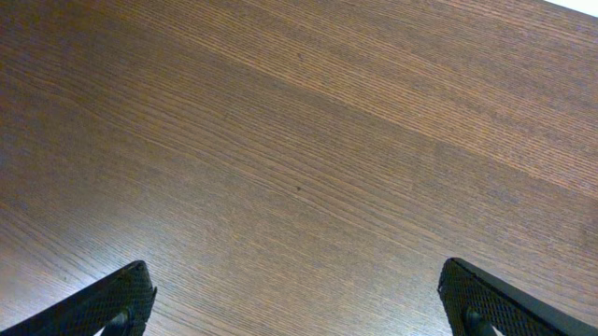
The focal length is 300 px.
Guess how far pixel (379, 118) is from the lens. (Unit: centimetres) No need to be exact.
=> About 29 centimetres.
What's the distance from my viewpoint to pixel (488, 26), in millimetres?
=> Looks like 277 millimetres.
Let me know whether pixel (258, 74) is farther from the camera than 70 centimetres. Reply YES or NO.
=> NO
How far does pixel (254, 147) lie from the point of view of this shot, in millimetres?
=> About 300 millimetres from the camera.
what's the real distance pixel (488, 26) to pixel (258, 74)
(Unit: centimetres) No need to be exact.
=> About 22 centimetres apart.
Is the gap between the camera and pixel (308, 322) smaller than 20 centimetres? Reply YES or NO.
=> NO
